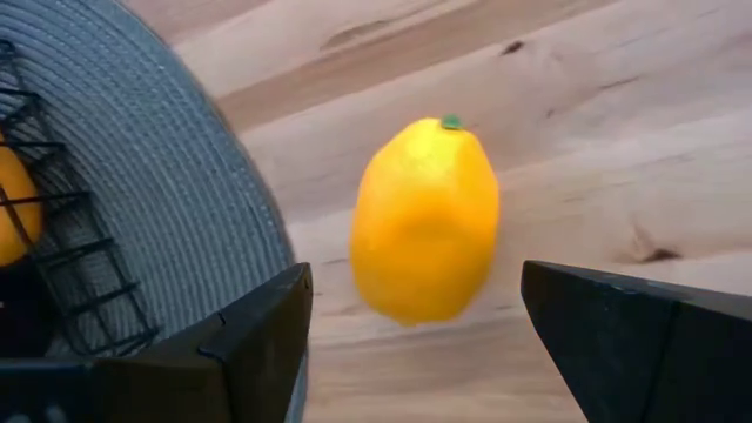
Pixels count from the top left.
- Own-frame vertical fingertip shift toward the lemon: up
